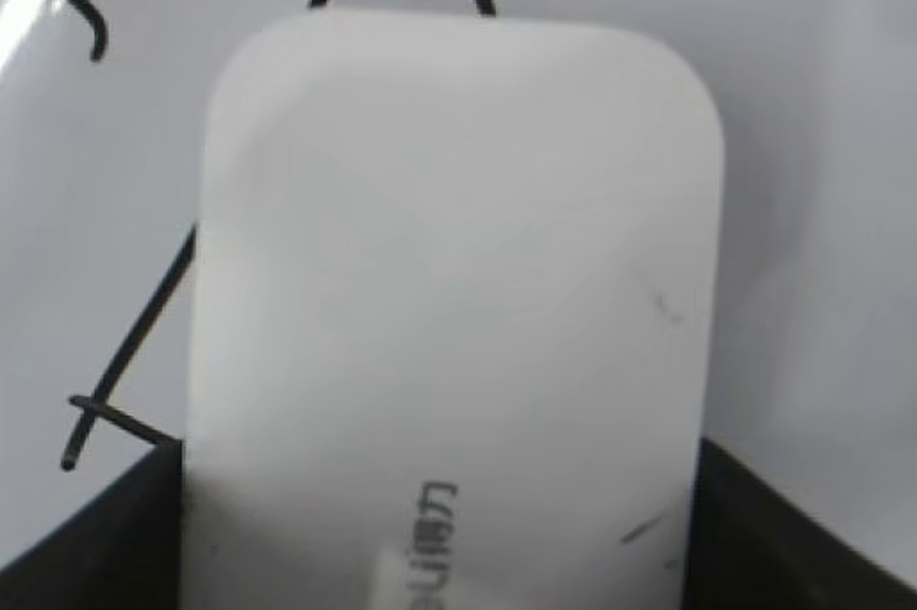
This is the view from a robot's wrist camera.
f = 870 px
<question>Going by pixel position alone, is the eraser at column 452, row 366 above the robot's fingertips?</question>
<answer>yes</answer>
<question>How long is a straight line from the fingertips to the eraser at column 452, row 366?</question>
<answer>2.8cm</answer>
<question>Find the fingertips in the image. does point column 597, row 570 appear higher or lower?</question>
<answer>lower</answer>
